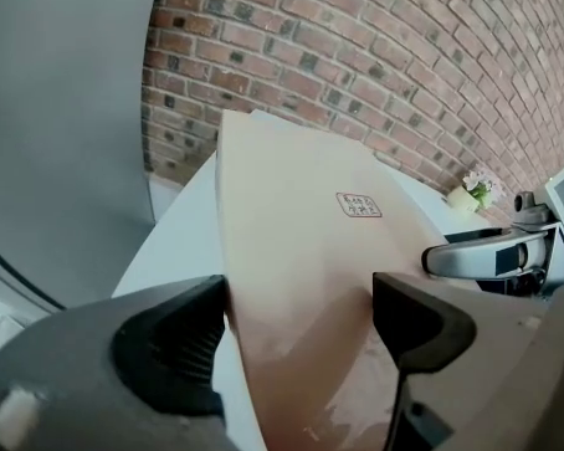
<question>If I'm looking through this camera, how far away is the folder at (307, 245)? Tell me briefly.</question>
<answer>Somewhere near 10.3 centimetres.</answer>
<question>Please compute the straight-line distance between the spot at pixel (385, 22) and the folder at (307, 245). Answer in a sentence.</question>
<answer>It's about 54.0 centimetres.</answer>
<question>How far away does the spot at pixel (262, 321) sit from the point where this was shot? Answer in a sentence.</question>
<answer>That's 7.7 centimetres.</answer>
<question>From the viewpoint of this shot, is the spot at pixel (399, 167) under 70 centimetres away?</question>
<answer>yes</answer>
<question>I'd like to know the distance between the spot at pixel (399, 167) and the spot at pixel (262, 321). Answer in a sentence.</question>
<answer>They're about 65.8 centimetres apart.</answer>
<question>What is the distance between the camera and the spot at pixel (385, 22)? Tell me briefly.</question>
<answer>Approximately 23.7 centimetres.</answer>
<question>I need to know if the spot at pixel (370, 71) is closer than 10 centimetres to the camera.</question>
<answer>no</answer>
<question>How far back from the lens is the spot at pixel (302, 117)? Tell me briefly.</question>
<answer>Estimated at 45.6 centimetres.</answer>
